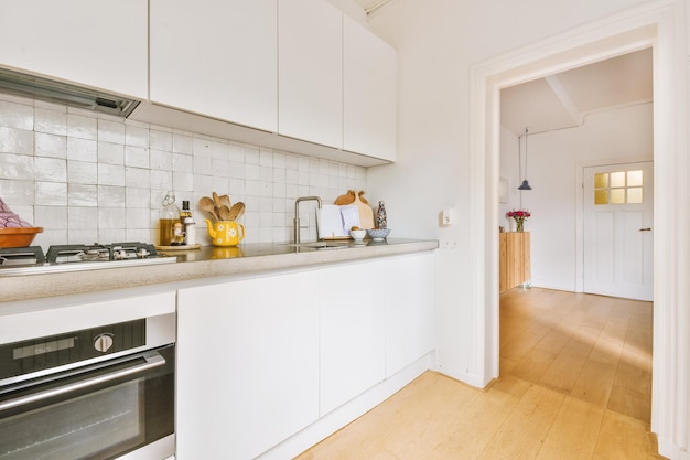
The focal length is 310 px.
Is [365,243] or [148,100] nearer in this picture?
[148,100]

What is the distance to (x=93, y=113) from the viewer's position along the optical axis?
130 centimetres

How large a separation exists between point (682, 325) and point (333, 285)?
4.96 ft

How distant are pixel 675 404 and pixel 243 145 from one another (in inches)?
95.3

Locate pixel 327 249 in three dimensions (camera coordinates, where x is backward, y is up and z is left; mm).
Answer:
(-1416, -91, 78)

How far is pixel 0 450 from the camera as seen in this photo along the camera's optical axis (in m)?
0.75

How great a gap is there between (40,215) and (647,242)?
6.05m

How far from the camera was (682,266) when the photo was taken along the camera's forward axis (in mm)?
1321

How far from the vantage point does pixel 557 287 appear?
16.1 ft

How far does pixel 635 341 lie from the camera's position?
2719 mm

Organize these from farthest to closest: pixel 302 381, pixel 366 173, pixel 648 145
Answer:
pixel 648 145, pixel 366 173, pixel 302 381

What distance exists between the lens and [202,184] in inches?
64.2

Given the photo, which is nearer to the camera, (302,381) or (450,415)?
(302,381)

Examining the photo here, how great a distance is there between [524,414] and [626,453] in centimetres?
41

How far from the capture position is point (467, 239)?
1.96 m

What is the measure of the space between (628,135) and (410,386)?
483cm

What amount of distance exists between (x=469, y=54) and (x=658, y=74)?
936 millimetres

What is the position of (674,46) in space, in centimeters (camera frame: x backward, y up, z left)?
(-133, 79, -142)

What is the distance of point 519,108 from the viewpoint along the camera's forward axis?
4086mm

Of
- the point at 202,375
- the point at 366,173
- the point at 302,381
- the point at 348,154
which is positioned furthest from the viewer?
the point at 366,173

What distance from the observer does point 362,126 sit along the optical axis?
2064 millimetres

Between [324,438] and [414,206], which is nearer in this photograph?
[324,438]

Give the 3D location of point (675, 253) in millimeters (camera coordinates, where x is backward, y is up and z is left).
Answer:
(-1341, -100, -1429)
